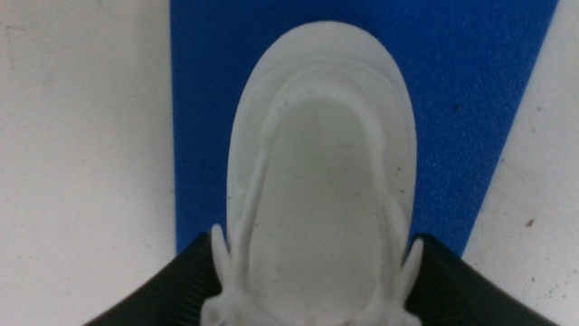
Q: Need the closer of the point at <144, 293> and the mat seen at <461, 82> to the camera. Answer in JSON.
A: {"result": "point at <144, 293>"}
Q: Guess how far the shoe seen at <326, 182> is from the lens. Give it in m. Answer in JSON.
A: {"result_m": 0.129}
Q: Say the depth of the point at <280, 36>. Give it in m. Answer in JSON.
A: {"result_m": 0.123}
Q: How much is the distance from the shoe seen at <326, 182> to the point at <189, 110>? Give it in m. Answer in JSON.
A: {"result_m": 0.052}
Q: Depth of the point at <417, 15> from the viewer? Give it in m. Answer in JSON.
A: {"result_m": 0.116}
